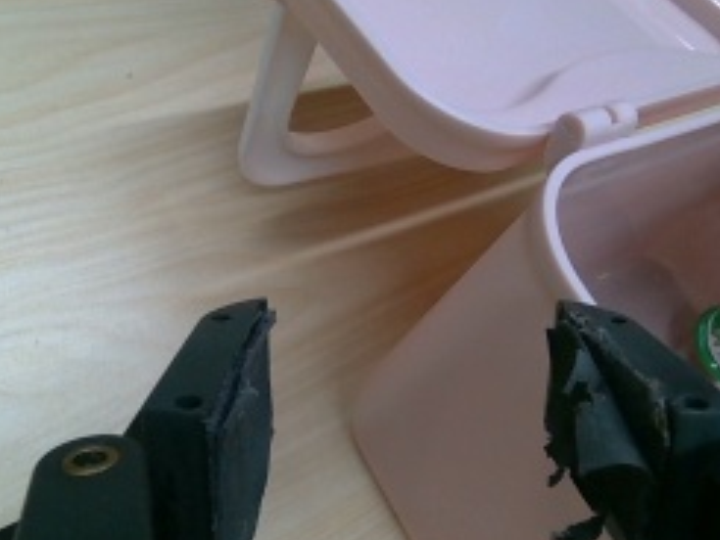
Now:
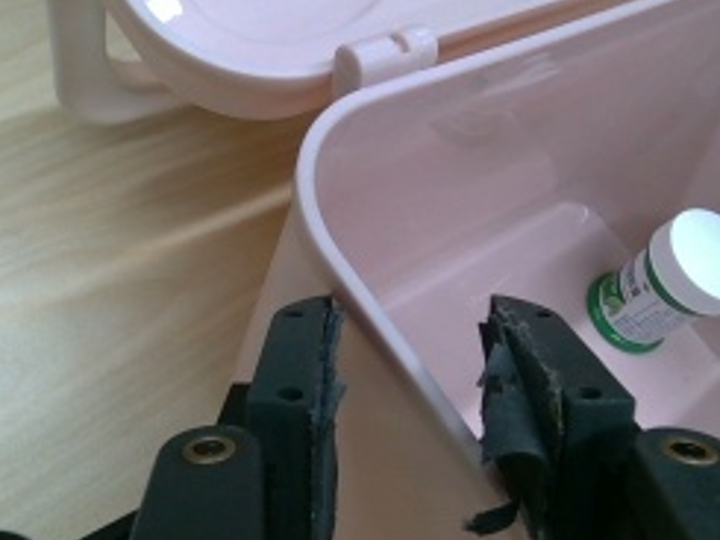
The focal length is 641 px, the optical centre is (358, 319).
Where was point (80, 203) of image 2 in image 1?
[228, 211]
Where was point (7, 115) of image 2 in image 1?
[168, 123]
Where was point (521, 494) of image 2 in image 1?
on the gripper
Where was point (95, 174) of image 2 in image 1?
[242, 186]
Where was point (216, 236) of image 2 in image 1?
[343, 254]
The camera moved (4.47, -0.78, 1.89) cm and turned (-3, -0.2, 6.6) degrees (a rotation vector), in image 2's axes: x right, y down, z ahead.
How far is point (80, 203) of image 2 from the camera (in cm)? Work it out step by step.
In image 1: (228, 211)
Lens distortion: small
With the camera's turn undone = (228, 211) rotated by (3, 0.2, -6.6) degrees = (215, 192)
Shift in x = 215 − 80 = 135 px
Pixels from centre = 215 − 358 = -143 px
Depth = (focal length × move right − pixels from centre × move ahead) / shift = (641 × 4.47 − (-143) × 1.89) / 135 = (2865.27 − (-270.27)) / 135 = 3135.54 / 135 = 23.2 cm
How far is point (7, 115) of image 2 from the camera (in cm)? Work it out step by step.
In image 1: (168, 123)
Lens distortion: small
With the camera's turn undone = (168, 123) rotated by (3, 0.2, -6.6) degrees = (144, 110)
Shift in x = 144 − 7 = 137 px
Pixels from centre = 144 − 358 = -214 px
Depth = (focal length × move right − pixels from centre × move ahead) / shift = (641 × 4.47 − (-214) × 1.89) / 137 = (2865.27 − (-404.46)) / 137 = 3269.73 / 137 = 23.9 cm
